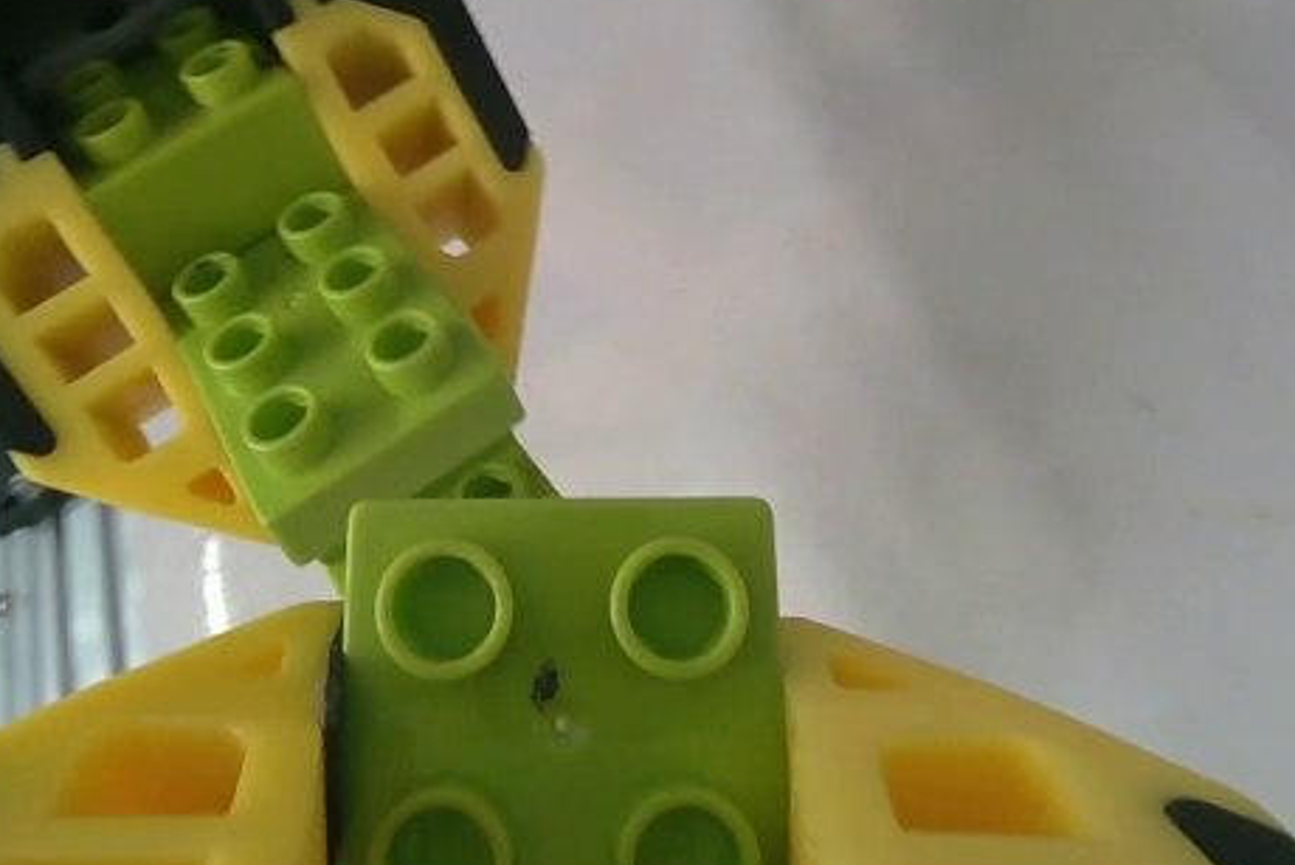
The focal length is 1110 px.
Q: I'm about to grab the green brick @ (198, 139). How wide is it? (in mm)
A: To fit around the green brick @ (198, 139), the fingers should spread 31 mm.
Q: how far the green brick @ (198, 139) from the green building block @ (561, 773)
(in mm)
A: The green brick @ (198, 139) and the green building block @ (561, 773) are 98 mm apart.
Q: Quick one: depth of the green building block @ (561, 773)? (in mm)
A: The green building block @ (561, 773) sits 75 mm from the camera.
